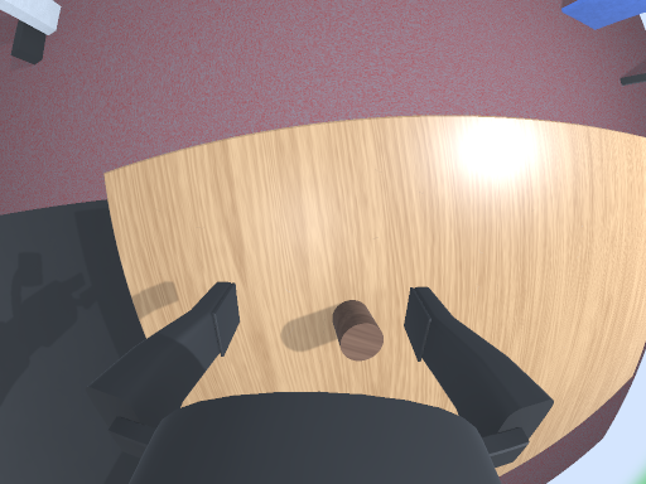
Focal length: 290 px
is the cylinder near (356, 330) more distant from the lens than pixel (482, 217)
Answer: No.
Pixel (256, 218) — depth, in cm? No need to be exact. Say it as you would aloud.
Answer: Twenty-six centimetres.
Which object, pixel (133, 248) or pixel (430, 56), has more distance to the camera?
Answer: Pixel (430, 56).
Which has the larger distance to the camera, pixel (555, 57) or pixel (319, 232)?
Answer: Pixel (555, 57).
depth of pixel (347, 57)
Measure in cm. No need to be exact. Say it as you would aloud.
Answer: One hundred four centimetres.
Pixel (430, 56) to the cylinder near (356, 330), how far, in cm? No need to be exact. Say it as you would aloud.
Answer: One hundred thirty-four centimetres.
